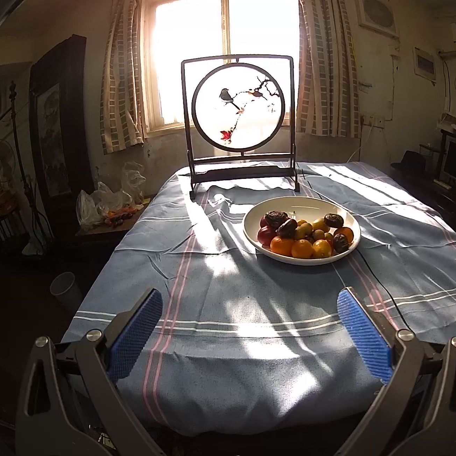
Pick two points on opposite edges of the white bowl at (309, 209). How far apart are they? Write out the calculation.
Real span ~ 25.2 cm
Opposite edges: (242, 225), (360, 236)
Apparent span = sqrt((360 - 242)**2 + (236 - 225)**2) = 119 px
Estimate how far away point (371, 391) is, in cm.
17.0
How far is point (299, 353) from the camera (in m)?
0.229
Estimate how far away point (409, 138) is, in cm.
122.8
